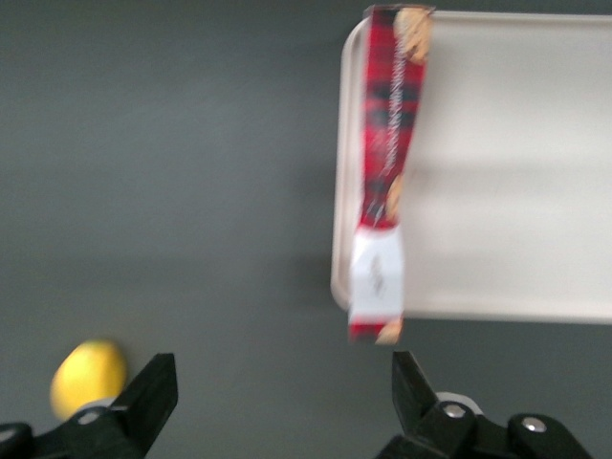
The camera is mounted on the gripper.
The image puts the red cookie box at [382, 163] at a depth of 27.9 cm.
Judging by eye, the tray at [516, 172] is 34.1 cm from the camera.
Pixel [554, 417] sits 41.0 cm from the camera.
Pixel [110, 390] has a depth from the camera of 37.4 cm.
